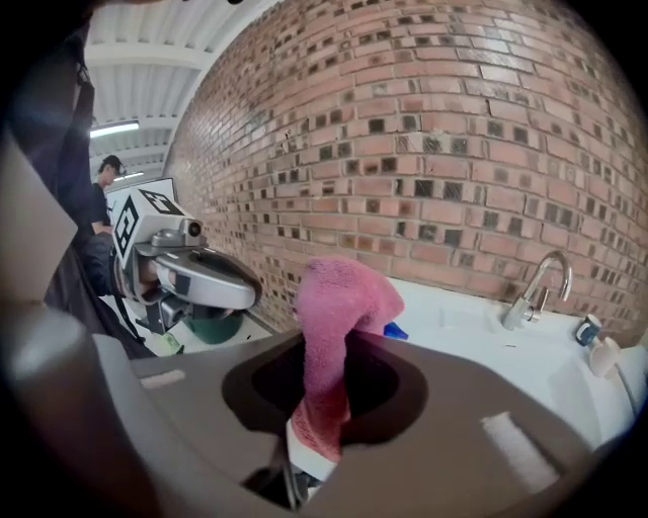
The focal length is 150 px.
**Question:** How far is the spot at pixel [230, 324] from the spot at pixel [258, 184] in millimetres? Reply in plain English.
**Answer:** Taking depth into account, the spot at pixel [230, 324] and the spot at pixel [258, 184] are 1185 mm apart.

**Question:** Locate a pink cloth and estimate the distance from the camera (millimetres). Answer "absent" if you can't see it.
**Answer:** [334, 335], 77 mm

**Question:** Which of the spot at pixel [266, 360] and the spot at pixel [314, 187] is at the greater distance from the camera? Reply in plain English.
**Answer:** Ranking the spot at pixel [266, 360] and the spot at pixel [314, 187] by depth, the farther comes out as the spot at pixel [314, 187].

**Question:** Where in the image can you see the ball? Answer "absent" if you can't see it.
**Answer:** absent

